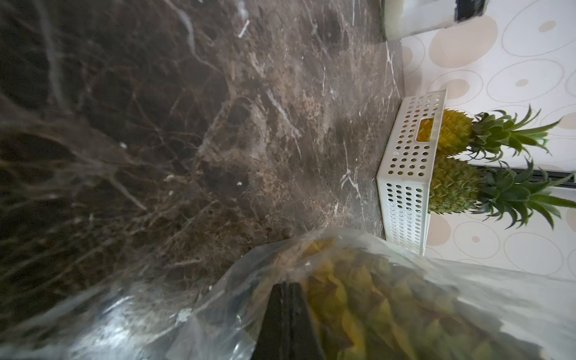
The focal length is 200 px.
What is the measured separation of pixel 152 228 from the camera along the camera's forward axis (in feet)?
0.287

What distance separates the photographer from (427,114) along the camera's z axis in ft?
1.313

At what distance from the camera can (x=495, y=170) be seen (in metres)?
0.345

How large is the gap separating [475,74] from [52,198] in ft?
2.180

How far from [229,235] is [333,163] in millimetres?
143

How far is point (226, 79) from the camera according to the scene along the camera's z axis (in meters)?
0.106

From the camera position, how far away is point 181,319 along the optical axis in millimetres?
103

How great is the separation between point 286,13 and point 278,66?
0.109ft

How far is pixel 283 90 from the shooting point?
0.466 ft

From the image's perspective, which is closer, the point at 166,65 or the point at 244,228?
the point at 166,65

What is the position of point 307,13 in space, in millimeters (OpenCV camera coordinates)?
(17, -118, 153)

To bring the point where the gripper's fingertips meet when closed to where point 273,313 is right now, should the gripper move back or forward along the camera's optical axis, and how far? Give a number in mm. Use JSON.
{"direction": "back", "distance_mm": 21}

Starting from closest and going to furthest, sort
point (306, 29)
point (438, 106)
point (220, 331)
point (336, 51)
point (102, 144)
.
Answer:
point (102, 144)
point (220, 331)
point (306, 29)
point (336, 51)
point (438, 106)

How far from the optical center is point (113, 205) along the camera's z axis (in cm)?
7.6

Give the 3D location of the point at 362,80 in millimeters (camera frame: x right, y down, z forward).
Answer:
(100, -120, 260)

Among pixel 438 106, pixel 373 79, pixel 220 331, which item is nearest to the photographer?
pixel 220 331

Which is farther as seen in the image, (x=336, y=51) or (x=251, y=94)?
(x=336, y=51)

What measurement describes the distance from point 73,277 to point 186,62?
0.289 ft

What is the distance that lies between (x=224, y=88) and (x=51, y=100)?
0.208 feet

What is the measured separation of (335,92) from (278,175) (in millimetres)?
112

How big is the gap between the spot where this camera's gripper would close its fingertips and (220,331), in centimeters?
5.4

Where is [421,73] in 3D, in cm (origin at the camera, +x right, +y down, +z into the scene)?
(33.0, -24.1, 48.7)

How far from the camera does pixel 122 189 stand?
77mm

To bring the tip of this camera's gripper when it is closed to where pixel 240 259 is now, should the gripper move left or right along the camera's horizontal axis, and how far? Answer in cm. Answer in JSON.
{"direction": "left", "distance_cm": 2.9}

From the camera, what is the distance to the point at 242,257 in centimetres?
13.2

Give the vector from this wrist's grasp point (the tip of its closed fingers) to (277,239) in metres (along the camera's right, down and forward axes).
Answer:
(-0.006, -0.006, 0.065)

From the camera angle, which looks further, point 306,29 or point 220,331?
point 306,29
